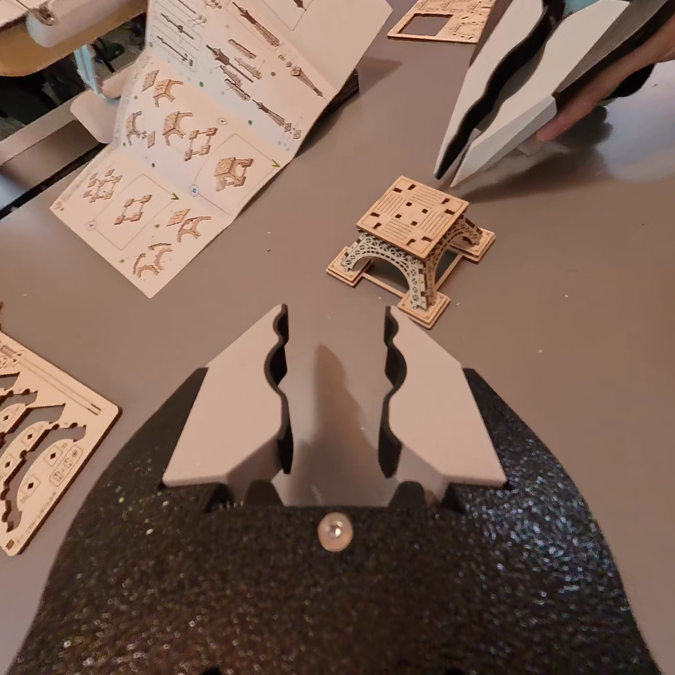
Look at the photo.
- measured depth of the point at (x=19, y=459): 7 in
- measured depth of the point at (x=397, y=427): 3 in
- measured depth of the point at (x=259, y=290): 8 in
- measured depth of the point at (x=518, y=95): 7 in
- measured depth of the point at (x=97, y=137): 13 in
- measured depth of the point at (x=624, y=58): 6 in
